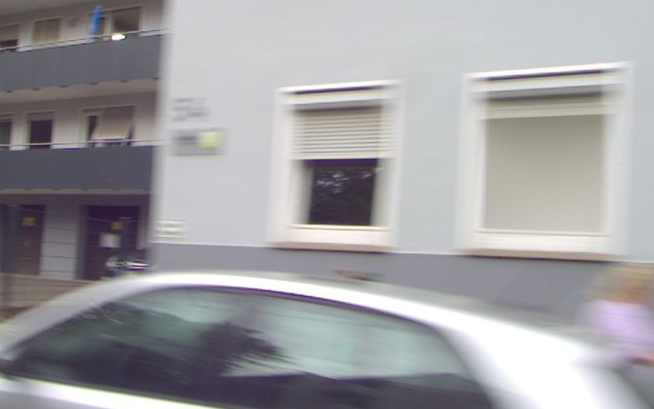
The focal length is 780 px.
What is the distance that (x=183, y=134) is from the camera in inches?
321

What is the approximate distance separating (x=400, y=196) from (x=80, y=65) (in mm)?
15684

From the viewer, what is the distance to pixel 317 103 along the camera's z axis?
7.65 m

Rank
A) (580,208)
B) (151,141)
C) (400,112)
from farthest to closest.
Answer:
(151,141)
(580,208)
(400,112)

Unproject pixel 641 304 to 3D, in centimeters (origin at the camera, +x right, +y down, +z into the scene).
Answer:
(189, 59, 506)

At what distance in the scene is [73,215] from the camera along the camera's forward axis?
72.0ft

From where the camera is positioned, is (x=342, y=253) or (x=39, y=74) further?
(x=39, y=74)

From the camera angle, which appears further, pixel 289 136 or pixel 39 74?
pixel 39 74

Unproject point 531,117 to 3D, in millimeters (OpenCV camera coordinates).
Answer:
(1697, -699, 6985)

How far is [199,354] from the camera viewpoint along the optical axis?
414cm

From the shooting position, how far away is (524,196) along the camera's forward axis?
11.7 metres

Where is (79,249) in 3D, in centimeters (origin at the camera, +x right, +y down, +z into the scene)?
(-718, 125, 2181)

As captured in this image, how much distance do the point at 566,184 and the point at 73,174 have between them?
13.4 metres

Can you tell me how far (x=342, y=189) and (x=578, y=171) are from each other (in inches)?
128

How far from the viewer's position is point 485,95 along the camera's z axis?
23.1 ft

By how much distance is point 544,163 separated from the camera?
11.7m

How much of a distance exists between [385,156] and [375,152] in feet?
0.37

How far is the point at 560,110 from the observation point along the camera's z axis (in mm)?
6902

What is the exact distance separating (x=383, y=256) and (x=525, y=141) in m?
4.54

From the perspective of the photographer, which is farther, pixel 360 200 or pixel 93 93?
pixel 93 93

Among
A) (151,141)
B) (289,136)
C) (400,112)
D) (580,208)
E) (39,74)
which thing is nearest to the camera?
(400,112)

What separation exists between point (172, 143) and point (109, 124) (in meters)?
14.4

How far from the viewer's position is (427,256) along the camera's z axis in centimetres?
702
